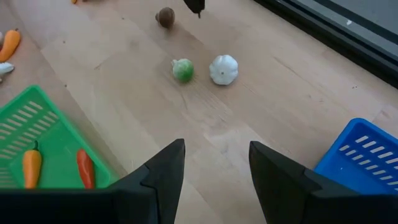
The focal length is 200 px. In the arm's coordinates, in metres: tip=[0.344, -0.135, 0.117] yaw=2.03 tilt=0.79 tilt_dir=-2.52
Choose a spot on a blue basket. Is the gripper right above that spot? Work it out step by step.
Blue basket: at (367, 158)
Spot straight below the gripper: (227, 176)
Gap right in the picture ≈ 0.135 m
Gap up in the picture ≈ 0.013 m
Picture right, in the arm's axes = (cos(yaw), sin(yaw)) = (cos(2.03), sin(2.03)) = (-0.443, 0.896)
Picture up, in the arm's axes = (-sin(yaw), cos(yaw)) = (-0.896, -0.443)
Move = gap right × picture right + gap up × picture up = 0.135 × (-0.443, 0.896) + 0.013 × (-0.896, -0.443) = (-0.071, 0.115) m
Target = tip + move = (0.344, -0.135) + (-0.071, 0.115) = (0.273, -0.020) m
Length of the move = √((-0.071)² + 0.115²) = 0.135 m
Lined up (within 0.02 m)? 0.135 ≥ 0.02, so no
